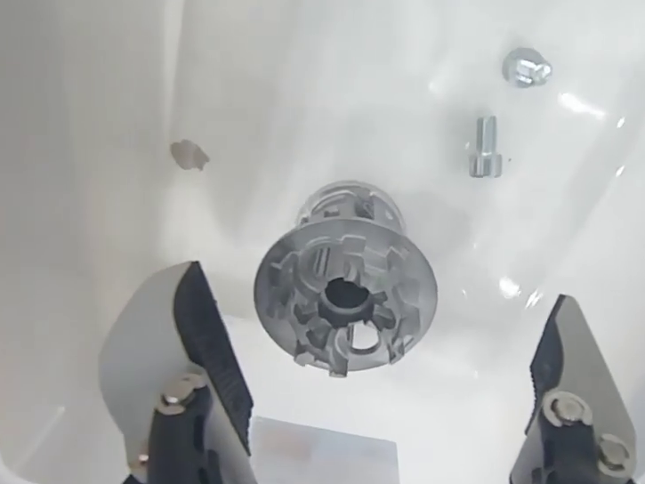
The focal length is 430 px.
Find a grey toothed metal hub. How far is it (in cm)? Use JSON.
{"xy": [344, 290], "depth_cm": 12.9}
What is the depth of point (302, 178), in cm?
17.4
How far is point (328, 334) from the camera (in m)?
0.132
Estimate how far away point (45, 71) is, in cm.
10.9
